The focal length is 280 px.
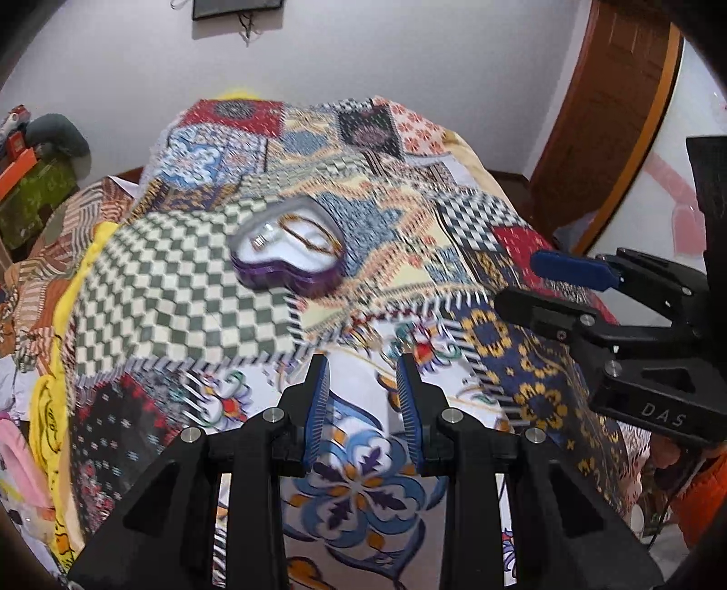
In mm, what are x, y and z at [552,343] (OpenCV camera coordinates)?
(160, 44, 195)

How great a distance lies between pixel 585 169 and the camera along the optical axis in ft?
4.22

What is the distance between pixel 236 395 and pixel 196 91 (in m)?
1.44

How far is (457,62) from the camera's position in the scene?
3.644 ft

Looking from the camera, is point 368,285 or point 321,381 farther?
point 368,285

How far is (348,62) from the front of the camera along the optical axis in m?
1.03

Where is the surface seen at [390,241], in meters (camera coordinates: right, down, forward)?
(0.024, -0.047, 0.256)

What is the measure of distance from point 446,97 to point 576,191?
3.492 ft

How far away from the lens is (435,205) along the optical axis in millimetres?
305

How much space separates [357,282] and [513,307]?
5.36 inches

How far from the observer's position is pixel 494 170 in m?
1.87

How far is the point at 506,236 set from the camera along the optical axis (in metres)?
0.34

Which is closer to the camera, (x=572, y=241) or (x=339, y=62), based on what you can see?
(x=339, y=62)

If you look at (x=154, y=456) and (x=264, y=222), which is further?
(x=264, y=222)

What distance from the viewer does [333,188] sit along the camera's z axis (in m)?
0.34

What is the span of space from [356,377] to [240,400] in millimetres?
81

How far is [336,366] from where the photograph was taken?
173 millimetres
